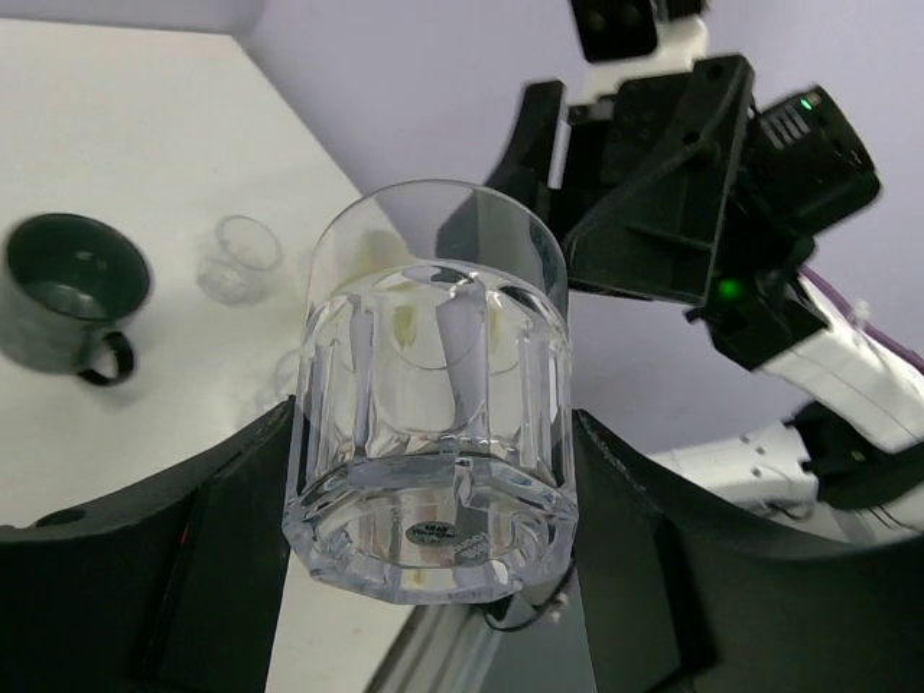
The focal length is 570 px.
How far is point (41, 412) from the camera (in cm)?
40.4
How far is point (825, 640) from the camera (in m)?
0.047
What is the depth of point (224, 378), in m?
0.520
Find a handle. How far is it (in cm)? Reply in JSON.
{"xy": [120, 347], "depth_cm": 38.8}
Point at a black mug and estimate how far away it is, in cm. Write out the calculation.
Position in the image: (75, 280)
Endpoints: (55, 372), (87, 218)
Size in pixels = √((87 − 55)² + (372 − 218)²) = 157 px
Actual size ≈ 11.7 cm
Distance from the camera = focal length × actual size / size in pixels = 570 × 11.7 / 157 = 42.5 cm
